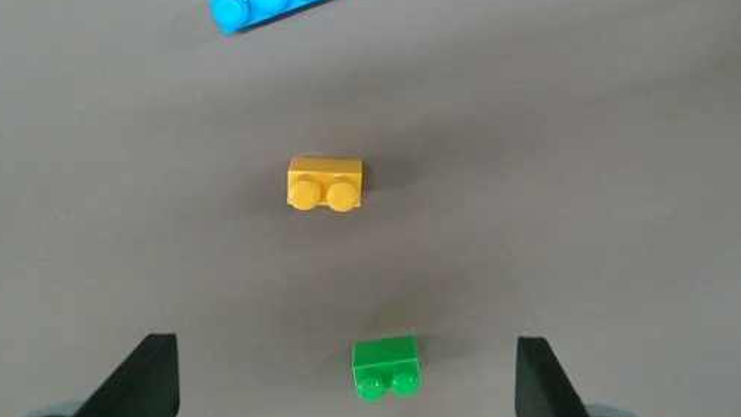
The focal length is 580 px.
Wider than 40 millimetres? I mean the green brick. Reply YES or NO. YES
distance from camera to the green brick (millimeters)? Around 539 millimetres
